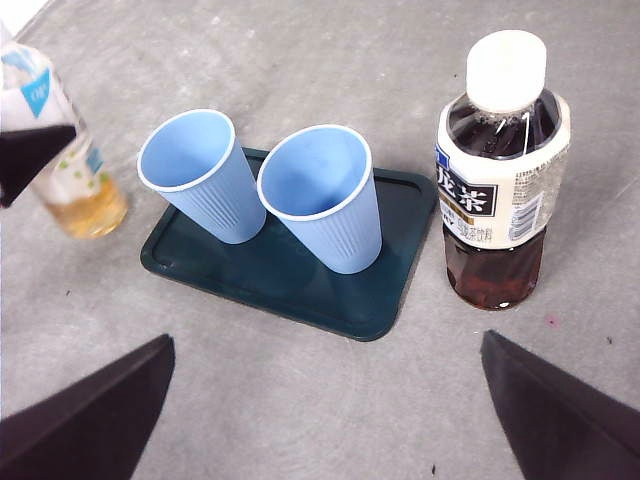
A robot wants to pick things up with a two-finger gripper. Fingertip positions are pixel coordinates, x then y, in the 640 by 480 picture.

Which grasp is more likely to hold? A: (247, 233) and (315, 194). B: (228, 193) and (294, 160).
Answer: A

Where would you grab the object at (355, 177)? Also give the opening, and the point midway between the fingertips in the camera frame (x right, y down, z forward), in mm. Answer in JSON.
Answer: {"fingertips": [[273, 234], [388, 187]], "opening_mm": 90, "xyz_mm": [2, -20, 326]}

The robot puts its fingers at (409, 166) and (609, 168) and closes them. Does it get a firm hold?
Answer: No

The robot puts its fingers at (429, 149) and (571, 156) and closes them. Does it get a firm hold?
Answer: No

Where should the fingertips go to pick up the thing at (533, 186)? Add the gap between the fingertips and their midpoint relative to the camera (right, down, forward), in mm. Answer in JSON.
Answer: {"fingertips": [[410, 129], [604, 115]], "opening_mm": 82, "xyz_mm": [80, -53, 207]}

